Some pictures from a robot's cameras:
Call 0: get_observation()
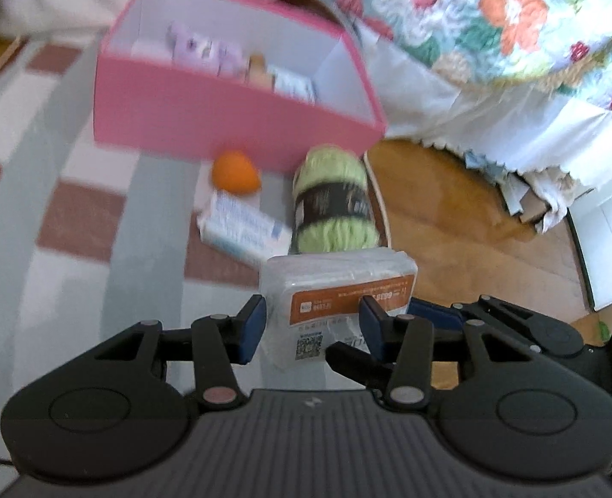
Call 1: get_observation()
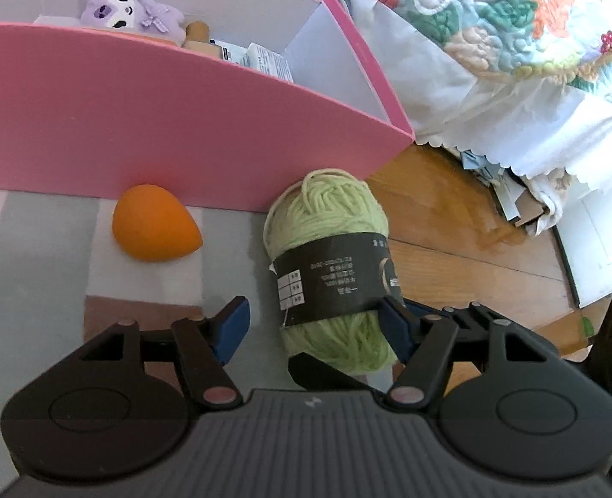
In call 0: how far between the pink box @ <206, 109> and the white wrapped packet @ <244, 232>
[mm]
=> 109 mm
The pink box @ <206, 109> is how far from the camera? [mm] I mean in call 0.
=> 239 mm
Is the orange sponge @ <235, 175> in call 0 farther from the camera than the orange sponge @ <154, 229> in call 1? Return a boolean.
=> True
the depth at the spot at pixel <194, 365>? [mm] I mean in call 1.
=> 74 mm
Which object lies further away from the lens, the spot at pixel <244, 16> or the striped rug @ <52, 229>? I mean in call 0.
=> The spot at pixel <244, 16>
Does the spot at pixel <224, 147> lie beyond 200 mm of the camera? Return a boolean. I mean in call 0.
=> True
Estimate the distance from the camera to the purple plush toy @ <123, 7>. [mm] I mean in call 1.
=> 166 mm
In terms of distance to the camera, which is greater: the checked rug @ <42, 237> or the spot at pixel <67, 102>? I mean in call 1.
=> The checked rug @ <42, 237>
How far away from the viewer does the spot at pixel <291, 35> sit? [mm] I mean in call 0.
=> 362 mm
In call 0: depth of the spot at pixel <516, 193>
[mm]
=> 720 mm
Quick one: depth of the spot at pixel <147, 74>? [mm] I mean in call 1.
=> 94 mm
